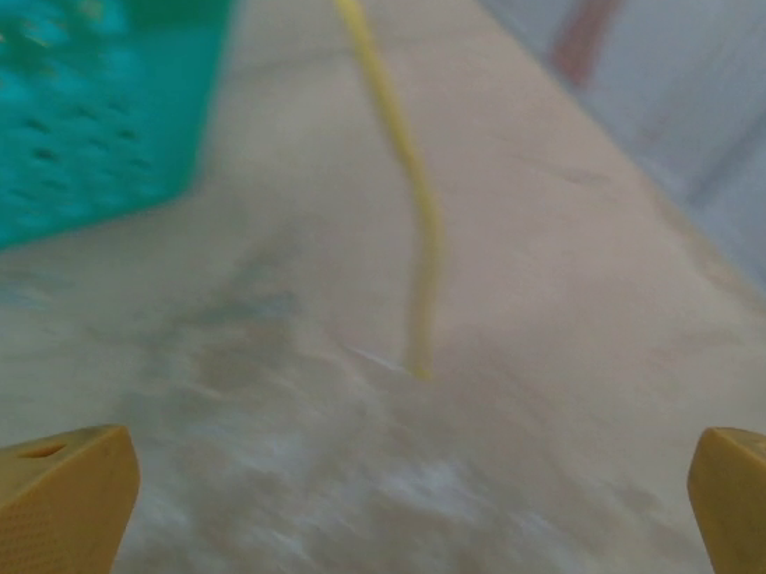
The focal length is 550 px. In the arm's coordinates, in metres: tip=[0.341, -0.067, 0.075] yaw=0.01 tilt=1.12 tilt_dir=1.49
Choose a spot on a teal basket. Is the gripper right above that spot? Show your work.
Teal basket: pixel (95, 31)
Where the gripper would land: (367, 526)
Gap right in the image ~ -0.067 m
Gap up in the image ~ 0.069 m
Image right, in the arm's axes = (cos(yaw), sin(yaw)) = (cos(0.01), sin(0.01)) = (1.000, 0.010)
Image up, in the arm's axes = (-sin(yaw), cos(yaw)) = (-0.010, 1.000)
Move = gap right * image right + gap up * image up = -0.067 * (1.000, 0.010) + 0.069 * (-0.010, 1.000) = (-0.068, 0.068) m
New position = tip + move = (0.341, -0.067) + (-0.068, 0.068) = (0.273, 0.001) m
Length of the move = sqrt((-0.068)**2 + 0.068**2) = 0.096 m
Lined up (within 0.02 m)? 0.096 >= 0.02, so no
